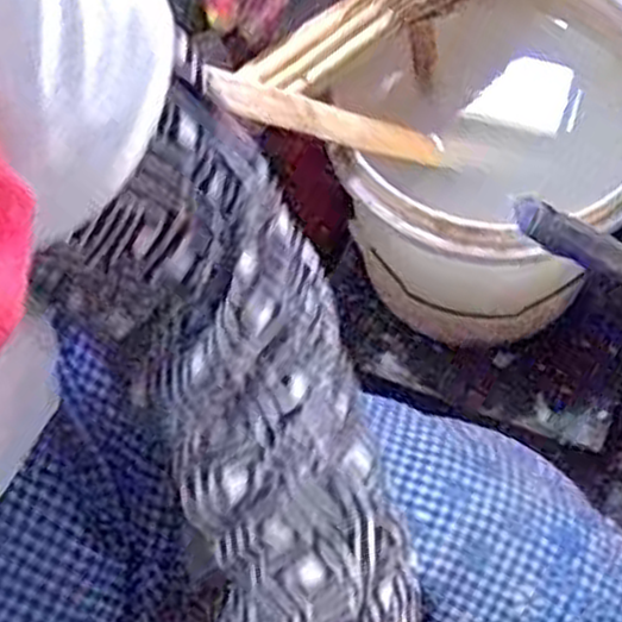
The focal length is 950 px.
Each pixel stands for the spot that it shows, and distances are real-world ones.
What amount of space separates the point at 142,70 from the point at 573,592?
0.31m

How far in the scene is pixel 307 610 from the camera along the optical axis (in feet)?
1.16

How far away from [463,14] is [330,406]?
0.52 m

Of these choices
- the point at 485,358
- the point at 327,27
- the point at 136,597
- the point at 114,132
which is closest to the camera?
the point at 114,132

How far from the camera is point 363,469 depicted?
1.188ft

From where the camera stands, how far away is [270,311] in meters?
0.35

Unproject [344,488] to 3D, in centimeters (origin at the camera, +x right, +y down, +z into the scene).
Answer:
(1.3, 6.6, 34.8)

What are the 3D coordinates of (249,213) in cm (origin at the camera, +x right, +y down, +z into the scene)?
(-2.1, -3.4, 33.7)

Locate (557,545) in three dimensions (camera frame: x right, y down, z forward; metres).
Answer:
(0.122, 0.116, 0.457)

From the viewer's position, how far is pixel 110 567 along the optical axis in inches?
17.10

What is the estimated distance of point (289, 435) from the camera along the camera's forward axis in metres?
0.35

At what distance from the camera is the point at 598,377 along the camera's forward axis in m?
0.82

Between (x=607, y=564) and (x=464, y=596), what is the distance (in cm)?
7.5

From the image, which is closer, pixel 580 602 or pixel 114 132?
pixel 114 132

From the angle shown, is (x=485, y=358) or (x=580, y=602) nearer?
(x=580, y=602)

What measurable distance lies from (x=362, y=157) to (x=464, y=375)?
11.29 inches

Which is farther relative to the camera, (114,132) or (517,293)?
(517,293)

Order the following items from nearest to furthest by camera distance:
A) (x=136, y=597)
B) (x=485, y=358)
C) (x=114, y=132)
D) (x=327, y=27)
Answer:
(x=114, y=132), (x=136, y=597), (x=327, y=27), (x=485, y=358)

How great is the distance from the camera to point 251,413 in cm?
34.8

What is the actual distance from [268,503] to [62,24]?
17.6cm

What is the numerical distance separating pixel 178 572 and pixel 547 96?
521 mm

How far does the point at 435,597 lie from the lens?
0.45m

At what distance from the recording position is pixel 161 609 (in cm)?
44.9
